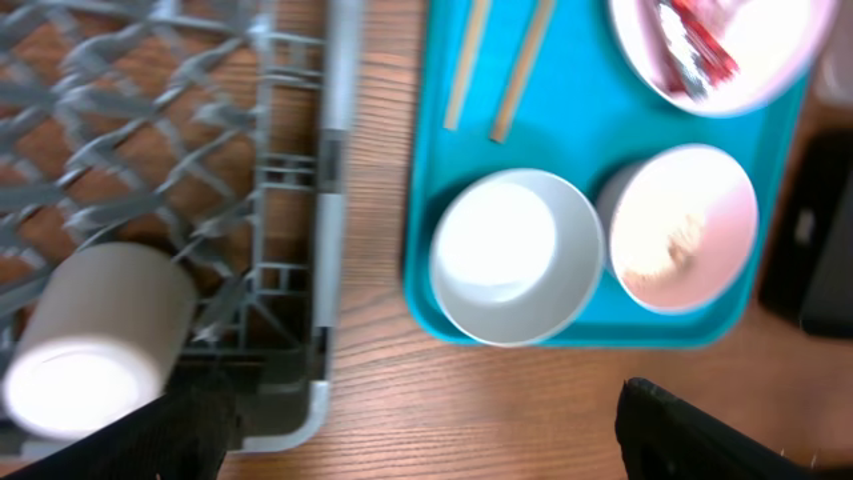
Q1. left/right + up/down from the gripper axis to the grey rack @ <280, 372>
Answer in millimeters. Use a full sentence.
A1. The sideways and vertical offset from the gripper's axis to the grey rack @ <280, 372> is 93 millimeters to the left and 123 millimeters down.

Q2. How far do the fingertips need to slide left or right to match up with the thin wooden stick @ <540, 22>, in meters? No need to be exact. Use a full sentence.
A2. The sideways correction needed to align the end effector with the thin wooden stick @ <540, 22> is 0.08 meters to the right.

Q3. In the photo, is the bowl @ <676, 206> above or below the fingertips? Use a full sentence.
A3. The bowl @ <676, 206> appears above the fingertips in the photo.

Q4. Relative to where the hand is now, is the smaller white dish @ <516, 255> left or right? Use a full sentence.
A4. The lateral correction needed for the smaller white dish @ <516, 255> is to the right.

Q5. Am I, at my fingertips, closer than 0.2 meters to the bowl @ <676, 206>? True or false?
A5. False

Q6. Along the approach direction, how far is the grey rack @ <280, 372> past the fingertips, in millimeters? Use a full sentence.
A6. The along-axis distance from the fingertips to the grey rack @ <280, 372> works out to 138 millimeters.

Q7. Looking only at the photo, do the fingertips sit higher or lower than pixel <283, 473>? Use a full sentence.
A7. In the photo, the fingertips appear higher than pixel <283, 473>.

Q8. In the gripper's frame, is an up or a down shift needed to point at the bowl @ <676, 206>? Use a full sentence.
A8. In the end effector's frame, pointing straight at the bowl @ <676, 206> requires the gripper to move down.

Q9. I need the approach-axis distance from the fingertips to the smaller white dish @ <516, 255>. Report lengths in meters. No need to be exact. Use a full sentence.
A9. Along the tool axis, the smaller white dish @ <516, 255> sits beyond the tool tip by 0.22 meters.

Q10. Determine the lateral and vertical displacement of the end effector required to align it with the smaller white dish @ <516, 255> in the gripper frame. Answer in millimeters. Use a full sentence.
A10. Aligning the claw with the smaller white dish @ <516, 255> in gripper coordinates takes 67 millimeters to the right and 81 millimeters down.

